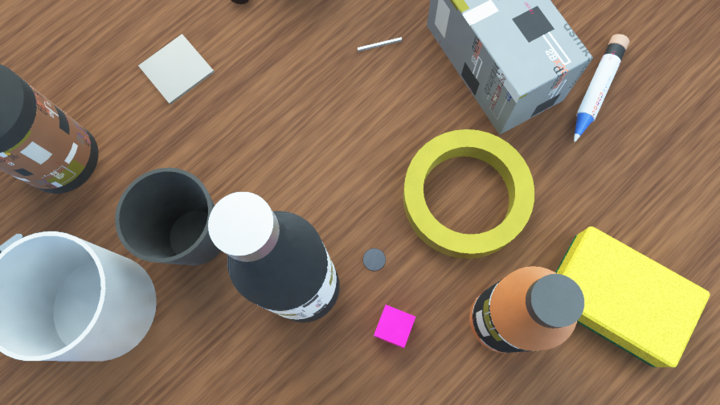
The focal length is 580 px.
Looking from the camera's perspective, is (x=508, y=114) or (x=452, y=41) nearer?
(x=508, y=114)

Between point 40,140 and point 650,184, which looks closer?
point 40,140

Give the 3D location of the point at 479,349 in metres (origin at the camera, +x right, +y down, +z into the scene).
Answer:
(0.097, 0.120, 0.469)

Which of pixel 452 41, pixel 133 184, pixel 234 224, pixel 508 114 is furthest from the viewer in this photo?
pixel 452 41

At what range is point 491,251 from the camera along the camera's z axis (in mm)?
469

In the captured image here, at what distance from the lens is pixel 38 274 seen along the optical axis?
455 millimetres

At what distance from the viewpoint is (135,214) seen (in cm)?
44.6

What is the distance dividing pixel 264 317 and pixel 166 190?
0.131 meters

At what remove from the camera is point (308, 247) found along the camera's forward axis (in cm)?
33.6

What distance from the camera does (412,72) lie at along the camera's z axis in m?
0.537

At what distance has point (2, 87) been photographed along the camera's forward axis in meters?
0.404

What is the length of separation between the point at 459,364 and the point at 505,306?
0.407 feet

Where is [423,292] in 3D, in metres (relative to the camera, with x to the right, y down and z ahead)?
(0.053, 0.075, 0.483)

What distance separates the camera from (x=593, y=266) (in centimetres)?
44.9

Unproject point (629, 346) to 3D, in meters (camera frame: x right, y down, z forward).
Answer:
(0.208, 0.111, 0.446)

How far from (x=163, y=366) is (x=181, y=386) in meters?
0.023

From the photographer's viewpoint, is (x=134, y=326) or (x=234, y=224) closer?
(x=234, y=224)

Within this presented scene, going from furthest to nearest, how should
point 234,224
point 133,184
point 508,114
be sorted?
point 508,114, point 133,184, point 234,224

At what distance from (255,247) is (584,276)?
29.1 centimetres

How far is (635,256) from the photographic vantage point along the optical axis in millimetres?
450

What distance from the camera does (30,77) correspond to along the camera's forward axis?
54.9 cm

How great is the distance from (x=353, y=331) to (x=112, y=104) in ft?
1.003

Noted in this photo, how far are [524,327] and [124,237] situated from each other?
0.937ft
